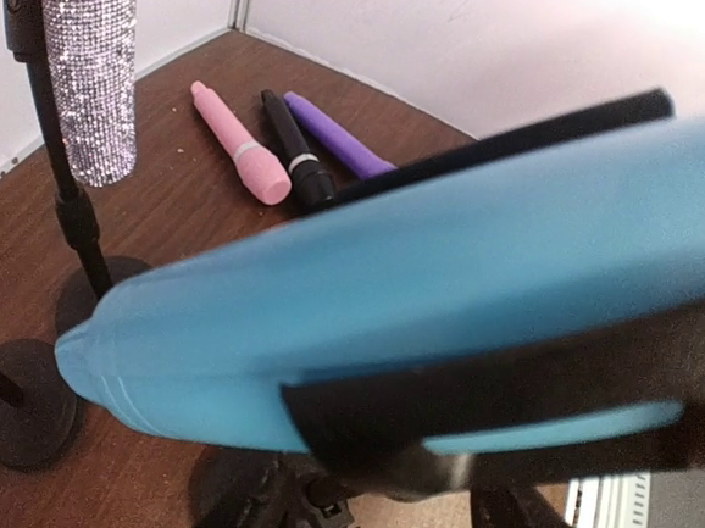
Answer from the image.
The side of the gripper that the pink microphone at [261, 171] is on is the left.
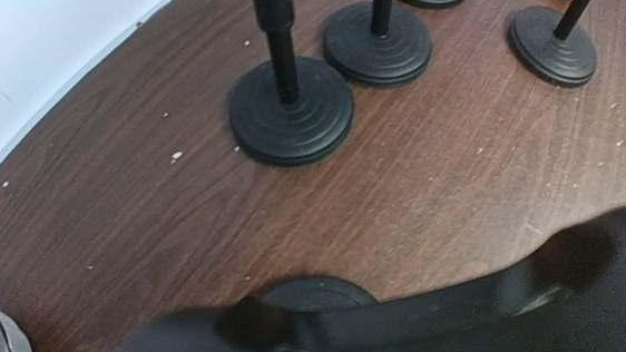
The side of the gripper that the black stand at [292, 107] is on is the left.
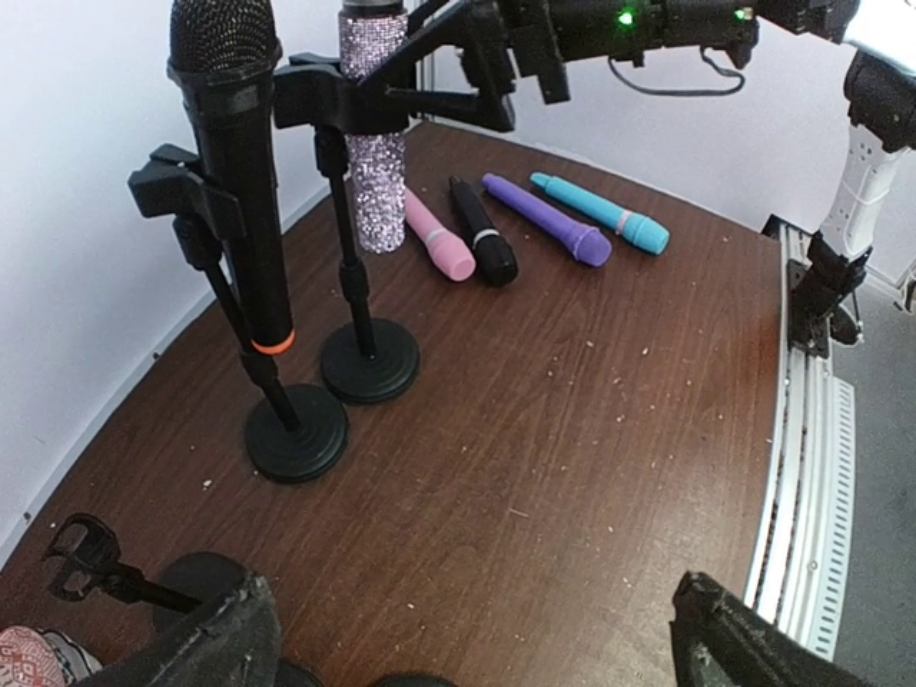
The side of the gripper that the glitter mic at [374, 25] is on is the left.
